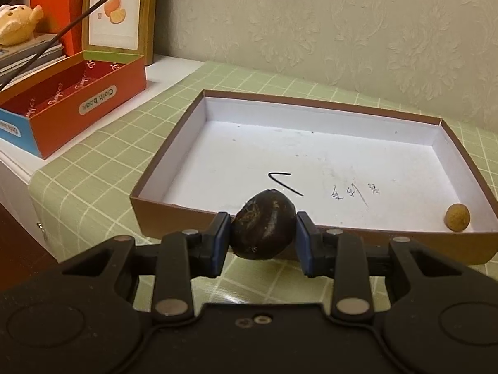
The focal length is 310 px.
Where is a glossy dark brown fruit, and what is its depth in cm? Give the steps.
Pixel: (263, 223)
Edges: (236, 255), (290, 201)
Size in the image = √((290 - 236)² + (255 - 201)²) = 76 px
Physical size ≈ 3.6 cm
Distance = focal length × physical size / size in the image = 310 × 3.6 / 76 = 14.7 cm
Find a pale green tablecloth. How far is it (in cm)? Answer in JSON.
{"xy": [106, 171], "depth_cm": 30.8}
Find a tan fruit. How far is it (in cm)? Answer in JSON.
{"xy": [457, 217], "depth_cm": 25.1}
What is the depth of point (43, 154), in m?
0.32
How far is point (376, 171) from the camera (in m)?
0.34
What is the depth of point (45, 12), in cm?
64.2
